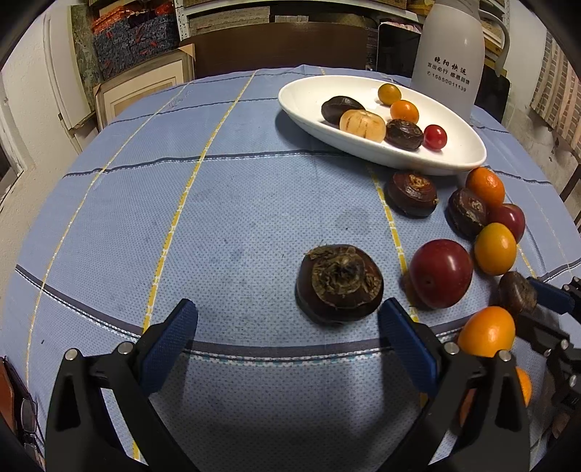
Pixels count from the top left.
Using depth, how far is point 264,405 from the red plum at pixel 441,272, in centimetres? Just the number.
10.9
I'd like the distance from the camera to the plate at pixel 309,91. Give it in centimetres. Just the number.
25.7
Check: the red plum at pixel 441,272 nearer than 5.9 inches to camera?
Yes
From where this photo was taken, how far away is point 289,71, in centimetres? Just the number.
39.8
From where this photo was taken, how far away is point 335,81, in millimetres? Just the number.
275
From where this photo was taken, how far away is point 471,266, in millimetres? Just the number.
91
